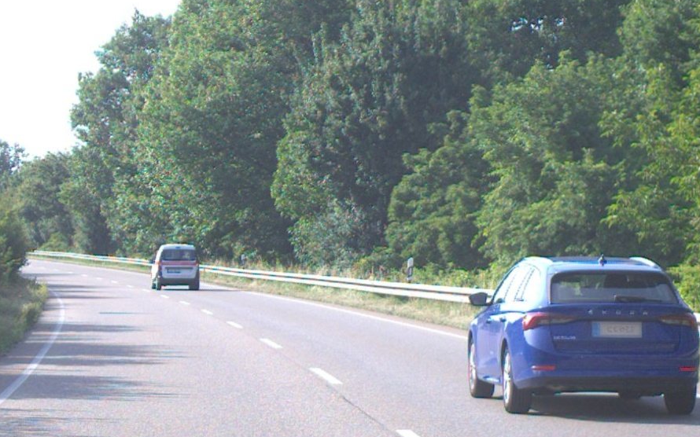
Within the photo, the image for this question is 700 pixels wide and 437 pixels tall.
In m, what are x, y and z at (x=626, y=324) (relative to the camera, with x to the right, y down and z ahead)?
(2.36, 0.90, 23.11)

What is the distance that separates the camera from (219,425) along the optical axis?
75.1ft

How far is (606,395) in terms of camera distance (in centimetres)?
2340

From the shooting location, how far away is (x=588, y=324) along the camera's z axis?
2322 cm

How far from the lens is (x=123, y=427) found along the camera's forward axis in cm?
2244

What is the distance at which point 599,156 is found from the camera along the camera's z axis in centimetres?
6784

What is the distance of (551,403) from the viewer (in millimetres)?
23743

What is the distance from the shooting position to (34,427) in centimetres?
2262

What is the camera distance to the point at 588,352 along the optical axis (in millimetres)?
23134

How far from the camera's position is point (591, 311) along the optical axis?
76.1 ft
